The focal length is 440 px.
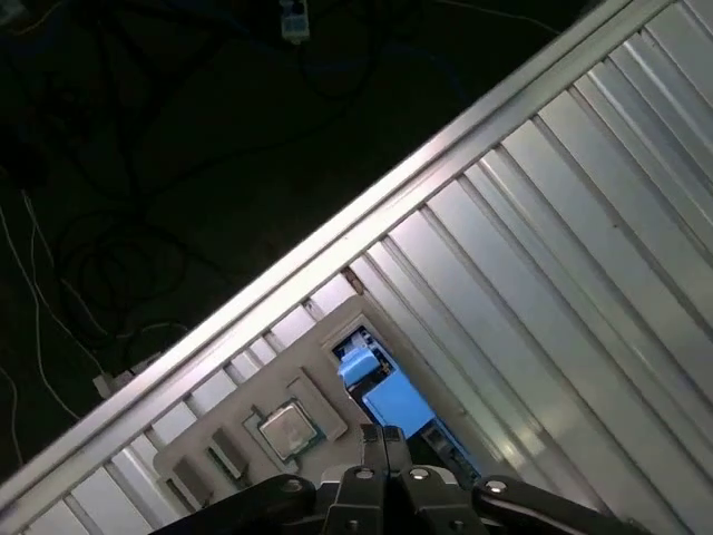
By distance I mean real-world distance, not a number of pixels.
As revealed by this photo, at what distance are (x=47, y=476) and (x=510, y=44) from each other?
1.37 metres

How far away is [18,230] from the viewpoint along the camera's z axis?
117.4 centimetres

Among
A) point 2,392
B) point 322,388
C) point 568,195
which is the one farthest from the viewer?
point 2,392

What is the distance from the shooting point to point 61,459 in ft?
1.11

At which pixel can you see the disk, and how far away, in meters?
(392, 401), 0.190 meters

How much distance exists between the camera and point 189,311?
3.845 feet

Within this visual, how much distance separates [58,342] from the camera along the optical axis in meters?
1.17

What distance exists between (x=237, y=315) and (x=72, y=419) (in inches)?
43.61

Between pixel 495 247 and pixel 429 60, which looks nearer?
pixel 495 247

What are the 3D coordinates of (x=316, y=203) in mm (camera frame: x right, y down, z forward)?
(-107, -188, 1187)

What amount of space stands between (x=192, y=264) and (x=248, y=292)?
902 mm

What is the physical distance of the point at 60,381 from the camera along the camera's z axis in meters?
1.17

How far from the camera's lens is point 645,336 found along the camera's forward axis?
355 mm

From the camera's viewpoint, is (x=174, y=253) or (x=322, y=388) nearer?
(x=322, y=388)

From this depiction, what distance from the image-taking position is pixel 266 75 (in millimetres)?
1190

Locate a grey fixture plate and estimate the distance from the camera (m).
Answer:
[240, 407], 0.335 m

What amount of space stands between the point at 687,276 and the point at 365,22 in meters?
1.12

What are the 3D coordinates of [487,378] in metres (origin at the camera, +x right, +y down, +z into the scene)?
(0.104, 0.084, 0.350)

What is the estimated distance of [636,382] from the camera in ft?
1.16
